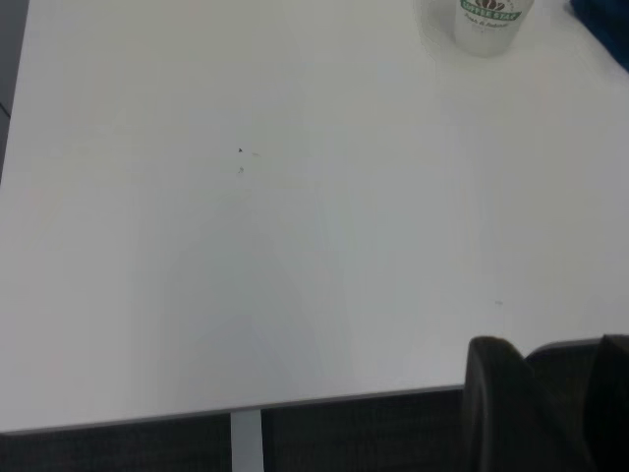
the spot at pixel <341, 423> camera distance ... 131.1 cm
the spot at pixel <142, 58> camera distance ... 62.3 cm
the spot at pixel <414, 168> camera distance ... 56.4 cm
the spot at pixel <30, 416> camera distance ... 47.3 cm
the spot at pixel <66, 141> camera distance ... 58.2 cm
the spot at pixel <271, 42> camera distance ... 63.0 cm
